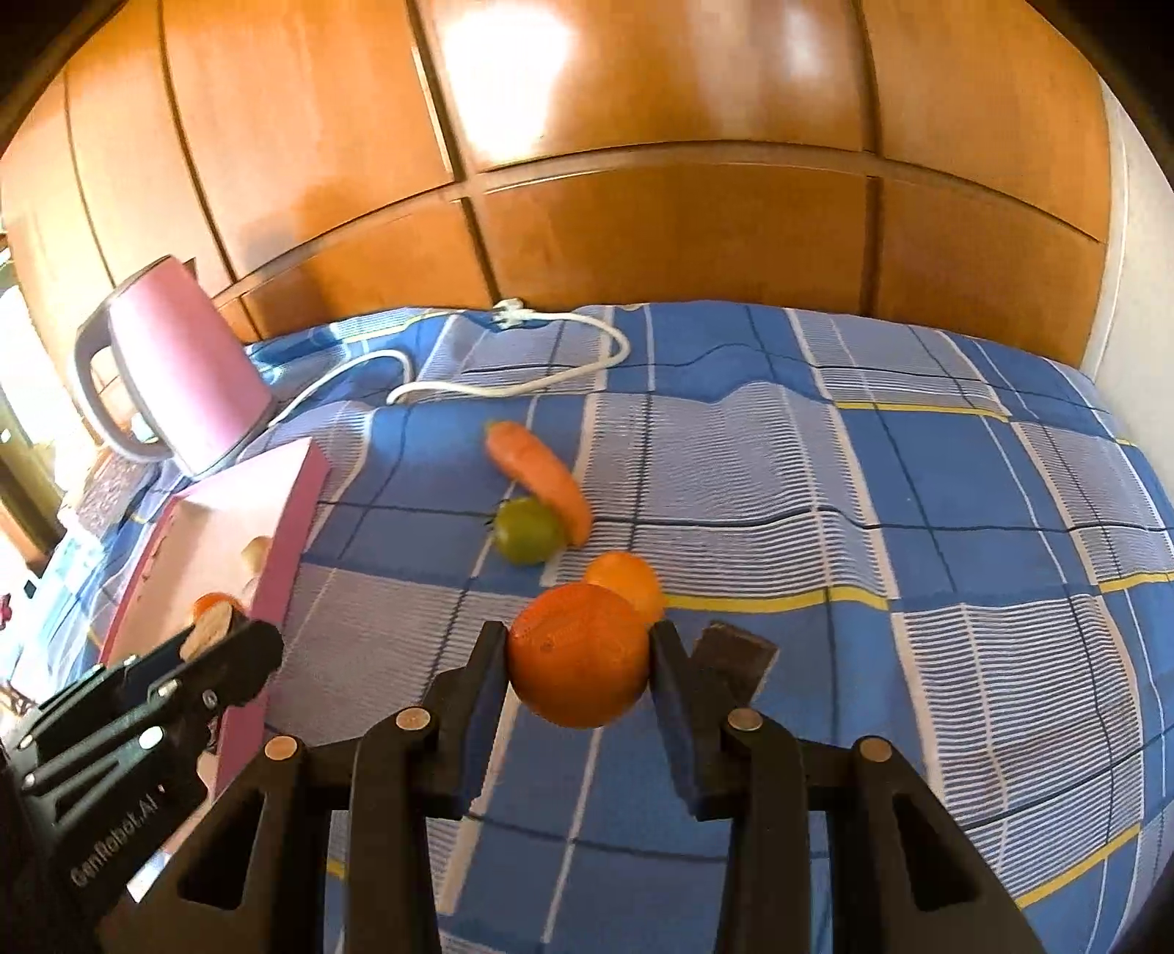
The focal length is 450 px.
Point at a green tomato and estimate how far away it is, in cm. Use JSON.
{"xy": [527, 540], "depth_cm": 21.3}
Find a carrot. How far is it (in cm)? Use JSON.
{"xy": [544, 476], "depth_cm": 24.1}
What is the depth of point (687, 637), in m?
0.182
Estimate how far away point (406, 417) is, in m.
0.312
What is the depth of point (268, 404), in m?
0.407
